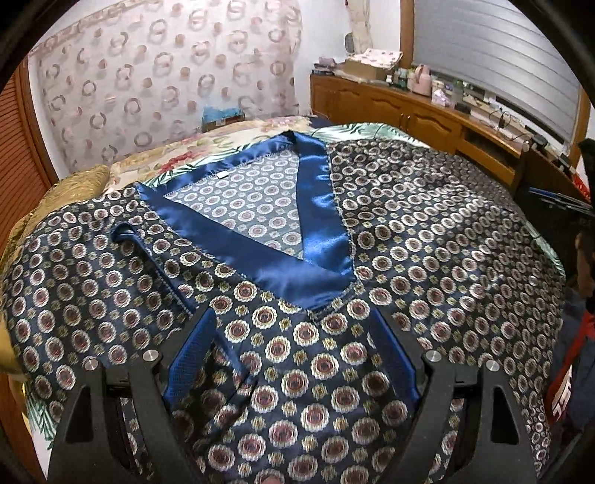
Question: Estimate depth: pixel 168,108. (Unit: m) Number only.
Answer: 1.380

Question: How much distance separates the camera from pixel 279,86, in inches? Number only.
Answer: 64.4

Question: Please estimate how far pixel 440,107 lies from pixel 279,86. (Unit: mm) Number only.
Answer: 1352

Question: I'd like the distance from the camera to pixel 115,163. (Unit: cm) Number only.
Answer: 92.6

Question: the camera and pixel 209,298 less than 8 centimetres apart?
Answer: No.

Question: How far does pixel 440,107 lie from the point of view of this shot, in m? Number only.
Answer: 0.923

